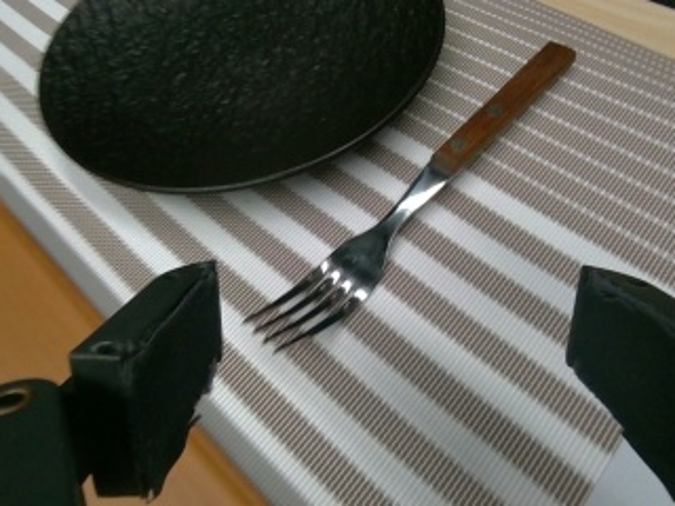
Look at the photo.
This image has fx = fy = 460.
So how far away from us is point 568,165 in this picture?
approximately 20.1 centimetres
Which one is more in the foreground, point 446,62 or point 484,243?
point 484,243
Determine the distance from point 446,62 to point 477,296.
approximately 13.4 centimetres
